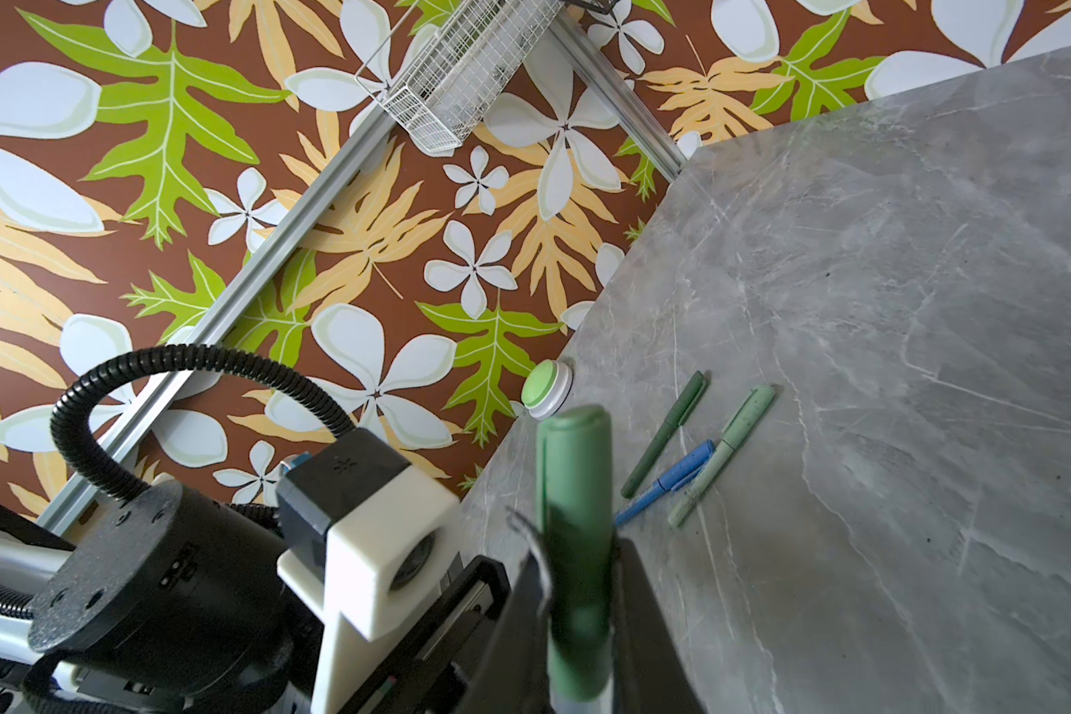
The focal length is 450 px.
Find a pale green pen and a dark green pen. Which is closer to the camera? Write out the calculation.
Pale green pen: at (761, 396), depth ≈ 38.5 cm
Dark green pen: at (694, 387), depth ≈ 45.3 cm
Compare the depths: 38.5 < 45.3
Answer: pale green pen
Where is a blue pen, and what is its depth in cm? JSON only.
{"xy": [681, 474], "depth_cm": 40.5}
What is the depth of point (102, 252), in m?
0.539
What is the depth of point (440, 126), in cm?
55.6
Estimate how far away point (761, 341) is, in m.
0.433
